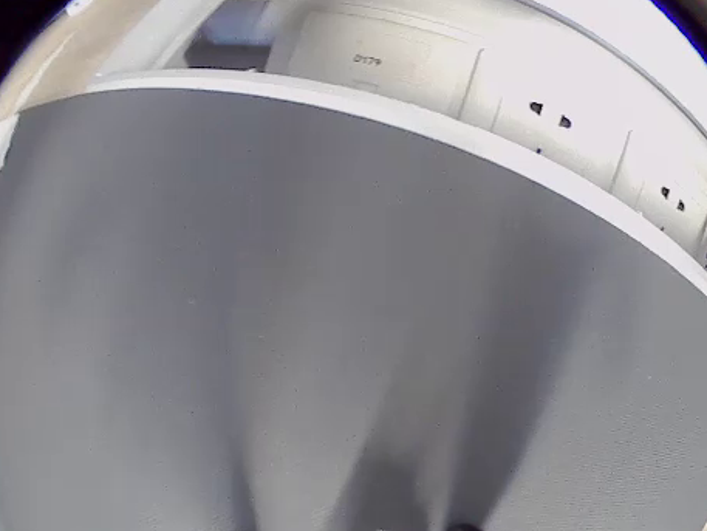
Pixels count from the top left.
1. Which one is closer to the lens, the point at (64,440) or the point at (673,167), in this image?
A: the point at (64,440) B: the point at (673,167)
A
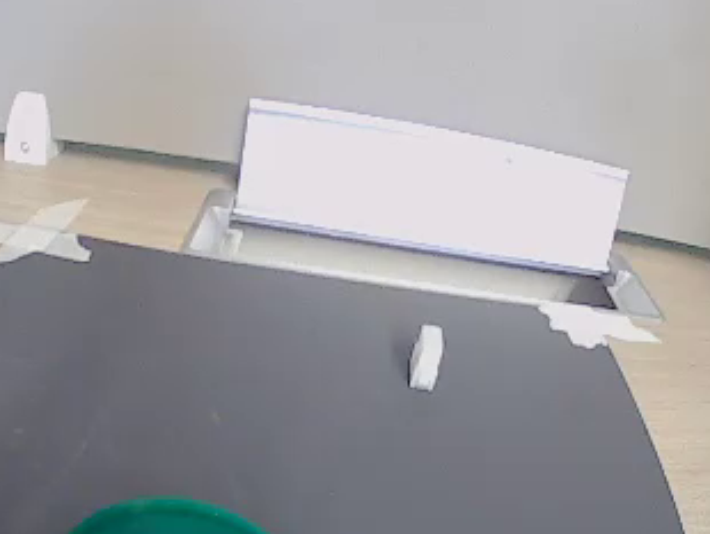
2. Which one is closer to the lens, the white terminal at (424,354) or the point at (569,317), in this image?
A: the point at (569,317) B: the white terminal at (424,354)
B
